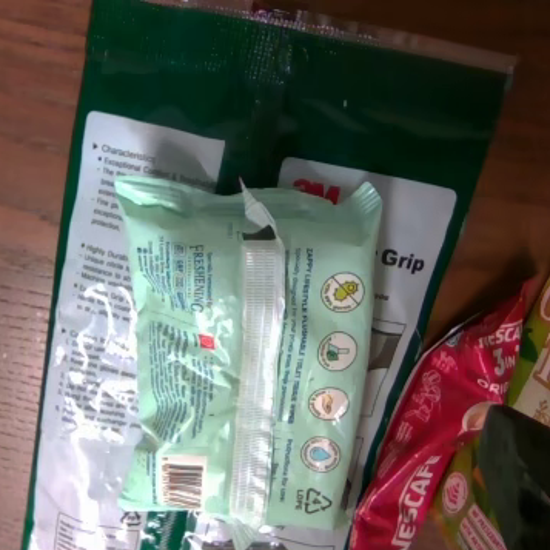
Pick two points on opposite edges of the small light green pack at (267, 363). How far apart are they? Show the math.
Actual size ≈ 7.4 cm
Endpoints: (137, 359), (365, 366)
Size in pixels = sqrt((365 - 137)^2 + (366 - 359)^2) = 228 px
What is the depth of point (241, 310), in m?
0.149
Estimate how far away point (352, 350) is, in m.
0.156
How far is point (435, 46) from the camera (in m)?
0.159
